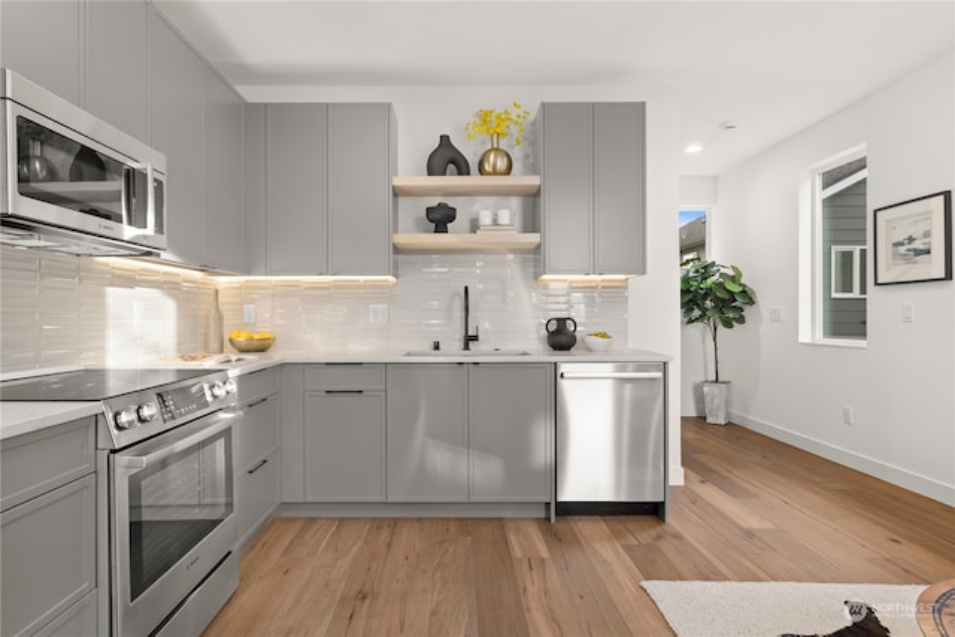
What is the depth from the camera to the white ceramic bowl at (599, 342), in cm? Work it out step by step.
Edge pixels: (582, 340), (612, 342)
Real size across the line of sight ≈ 19.3 cm
Apparent size = sqrt((612 - 582)^2 + (342 - 340)^2) = 30 px
Focal length ≈ 540 px
Distance = focal length * real size / apparent size = 540 * 19.3 / 30 = 347.4 cm
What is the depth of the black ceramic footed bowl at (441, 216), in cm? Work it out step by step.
Edge pixels: (425, 215), (457, 215)
Real size across the line of sight ≈ 20.6 cm
Apparent size = 457 - 425 = 32 px
Distance = focal length * real size / apparent size = 540 * 20.6 / 32 = 347.6 cm
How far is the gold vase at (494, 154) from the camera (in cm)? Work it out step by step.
Edge pixels: (495, 134), (495, 176)
Real size across the line of sight ≈ 27.1 cm
Apparent size = 176 - 134 = 42 px
Distance = focal length * real size / apparent size = 540 * 27.1 / 42 = 348.4 cm
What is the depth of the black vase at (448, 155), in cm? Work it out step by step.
Edge pixels: (426, 168), (470, 168)
Real size across the line of sight ≈ 28.6 cm
Apparent size = 470 - 426 = 44 px
Distance = focal length * real size / apparent size = 540 * 28.6 / 44 = 351.0 cm
